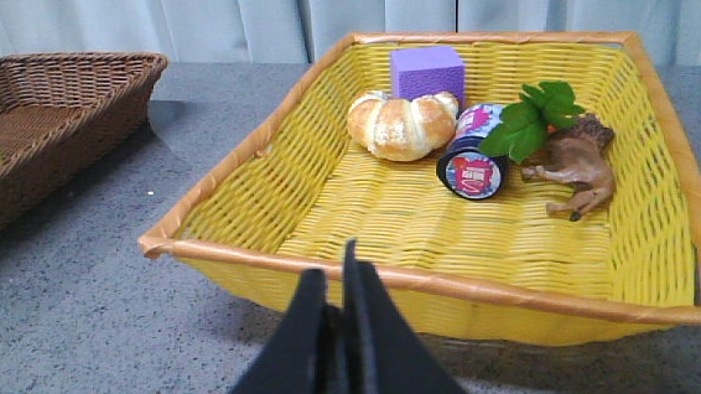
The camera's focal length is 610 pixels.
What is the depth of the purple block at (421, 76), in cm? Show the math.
True size ≈ 6.3 cm
Endpoints: (391, 76), (465, 76)
Size in pixels = 465 - 391 = 74 px
Depth = focal length · true size / size in pixels = 610 · 6.3 / 74 = 51.9 cm
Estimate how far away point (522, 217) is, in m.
0.441
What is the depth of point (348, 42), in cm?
61.5
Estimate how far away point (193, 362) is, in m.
0.355
